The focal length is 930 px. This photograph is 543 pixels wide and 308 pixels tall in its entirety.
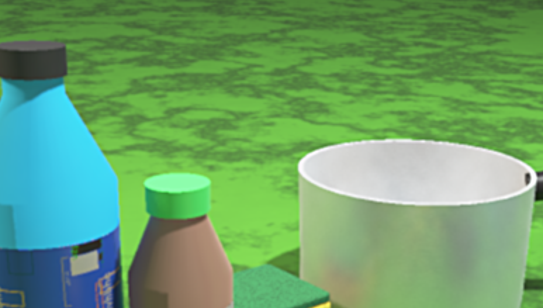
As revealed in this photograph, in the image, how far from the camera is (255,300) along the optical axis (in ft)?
1.929

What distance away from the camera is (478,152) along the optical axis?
719mm

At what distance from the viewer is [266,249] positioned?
30.41 inches

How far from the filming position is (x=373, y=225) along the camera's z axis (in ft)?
1.950

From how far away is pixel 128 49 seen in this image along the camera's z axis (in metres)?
1.790

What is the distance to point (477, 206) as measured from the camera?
1.921ft

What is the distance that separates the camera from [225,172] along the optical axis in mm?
997

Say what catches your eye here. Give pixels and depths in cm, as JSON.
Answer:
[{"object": "pot", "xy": [455, 244], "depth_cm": 58.9}, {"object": "bottle", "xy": [47, 281], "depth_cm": 42.8}]

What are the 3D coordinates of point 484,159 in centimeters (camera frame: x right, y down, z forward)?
(16.6, 0.4, 71.6)

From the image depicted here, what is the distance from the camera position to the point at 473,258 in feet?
1.954
